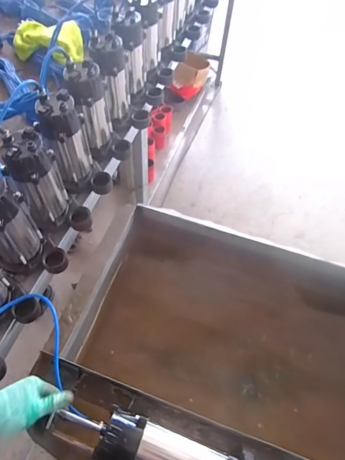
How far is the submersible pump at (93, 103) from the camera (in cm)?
87.6
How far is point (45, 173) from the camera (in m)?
0.696
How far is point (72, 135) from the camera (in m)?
0.752
